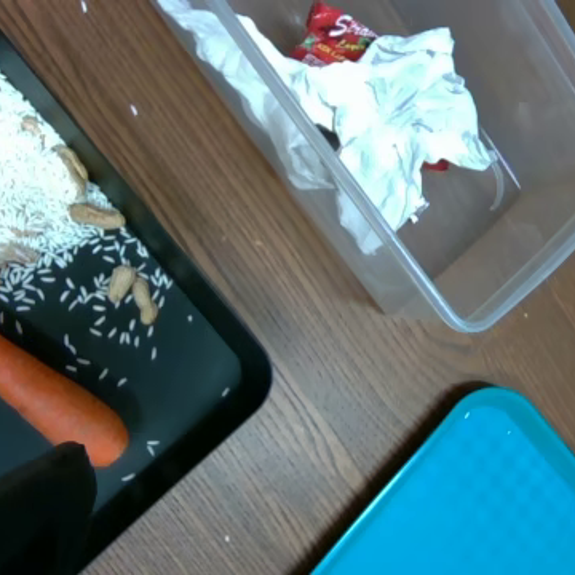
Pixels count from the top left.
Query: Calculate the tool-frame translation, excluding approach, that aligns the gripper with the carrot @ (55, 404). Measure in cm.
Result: Left: 14.6 centimetres, down: 9.7 centimetres
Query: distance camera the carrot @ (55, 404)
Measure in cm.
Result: 26.3 centimetres
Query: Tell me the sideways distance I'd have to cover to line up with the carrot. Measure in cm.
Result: Left: 14.6 centimetres
